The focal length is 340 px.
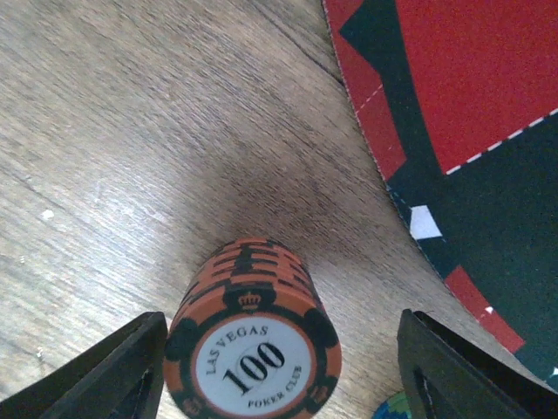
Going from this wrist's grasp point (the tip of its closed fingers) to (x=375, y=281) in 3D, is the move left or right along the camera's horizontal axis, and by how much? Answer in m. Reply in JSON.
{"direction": "right", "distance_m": 0.033}

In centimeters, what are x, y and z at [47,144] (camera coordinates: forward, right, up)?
(10.4, -7.1, 2.0)

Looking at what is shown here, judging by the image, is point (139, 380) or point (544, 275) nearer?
point (139, 380)

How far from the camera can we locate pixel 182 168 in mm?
108

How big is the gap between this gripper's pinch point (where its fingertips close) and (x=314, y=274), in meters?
0.029

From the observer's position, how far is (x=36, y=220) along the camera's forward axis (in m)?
0.109

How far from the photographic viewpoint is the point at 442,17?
0.327ft

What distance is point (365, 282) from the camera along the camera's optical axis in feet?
0.397

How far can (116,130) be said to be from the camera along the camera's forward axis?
0.341 ft

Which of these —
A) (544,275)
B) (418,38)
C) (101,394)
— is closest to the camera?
(101,394)

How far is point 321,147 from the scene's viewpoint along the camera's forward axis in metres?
0.109

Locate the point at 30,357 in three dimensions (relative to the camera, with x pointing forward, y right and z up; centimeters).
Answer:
(12.0, -8.8, -5.3)

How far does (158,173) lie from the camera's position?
10.8 cm

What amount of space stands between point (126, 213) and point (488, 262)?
125 millimetres

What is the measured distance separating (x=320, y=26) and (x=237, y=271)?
0.075 metres

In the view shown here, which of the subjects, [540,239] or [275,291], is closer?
[275,291]

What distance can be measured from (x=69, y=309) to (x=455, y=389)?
11.8 centimetres

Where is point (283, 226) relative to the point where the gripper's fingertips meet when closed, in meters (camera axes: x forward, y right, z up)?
(0.019, 0.001, 0.029)

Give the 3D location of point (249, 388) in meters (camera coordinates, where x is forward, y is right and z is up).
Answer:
(0.077, -0.006, -0.041)

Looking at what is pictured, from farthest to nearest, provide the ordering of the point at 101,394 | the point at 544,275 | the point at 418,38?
1. the point at 544,275
2. the point at 418,38
3. the point at 101,394

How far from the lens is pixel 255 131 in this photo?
4.20 inches

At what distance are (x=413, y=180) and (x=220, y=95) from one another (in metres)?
0.067

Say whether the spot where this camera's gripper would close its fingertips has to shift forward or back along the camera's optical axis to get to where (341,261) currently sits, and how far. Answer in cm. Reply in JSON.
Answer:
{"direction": "forward", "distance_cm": 2.3}

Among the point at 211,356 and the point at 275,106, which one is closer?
the point at 211,356

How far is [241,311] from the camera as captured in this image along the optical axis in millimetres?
73

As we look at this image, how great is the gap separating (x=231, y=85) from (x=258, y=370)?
79 millimetres

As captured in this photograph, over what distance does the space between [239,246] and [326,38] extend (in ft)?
0.222
